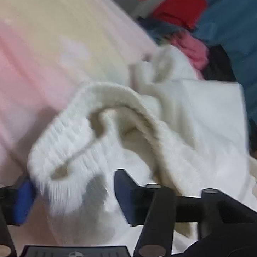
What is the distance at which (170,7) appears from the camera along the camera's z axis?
1.25 metres

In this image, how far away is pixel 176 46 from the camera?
1.41 meters

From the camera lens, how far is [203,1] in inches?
47.09

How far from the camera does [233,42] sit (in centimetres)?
162.0

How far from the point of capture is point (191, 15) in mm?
1246

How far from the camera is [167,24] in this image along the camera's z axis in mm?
1411

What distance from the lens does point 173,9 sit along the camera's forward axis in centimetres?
125.0
